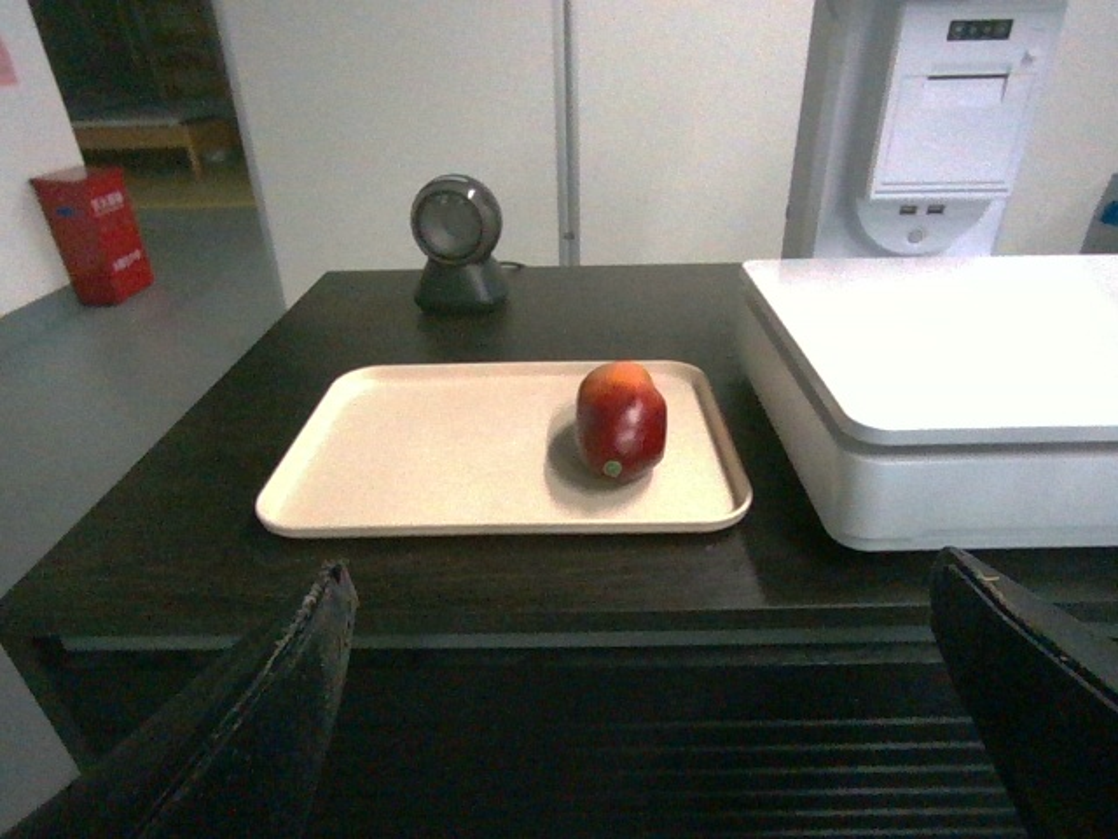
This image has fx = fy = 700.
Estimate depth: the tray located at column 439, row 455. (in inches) 19.2
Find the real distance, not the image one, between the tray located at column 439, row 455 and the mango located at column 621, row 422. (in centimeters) 13.9
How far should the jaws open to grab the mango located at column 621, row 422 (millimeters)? 56
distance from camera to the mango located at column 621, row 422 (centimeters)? 42.6
